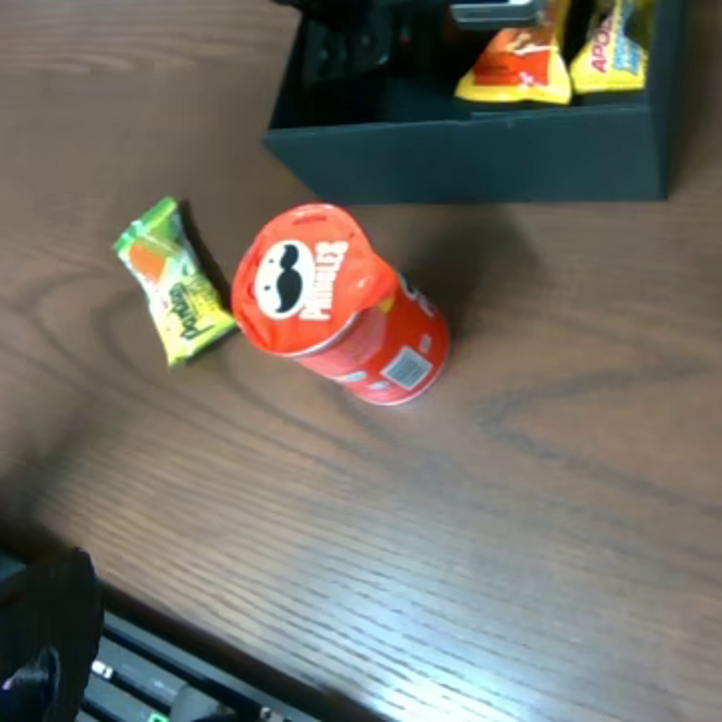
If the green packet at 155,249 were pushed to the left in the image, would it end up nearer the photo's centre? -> no
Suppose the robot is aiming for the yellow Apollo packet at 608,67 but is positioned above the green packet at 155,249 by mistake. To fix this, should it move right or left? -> right
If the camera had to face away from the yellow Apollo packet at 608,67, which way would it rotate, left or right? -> left
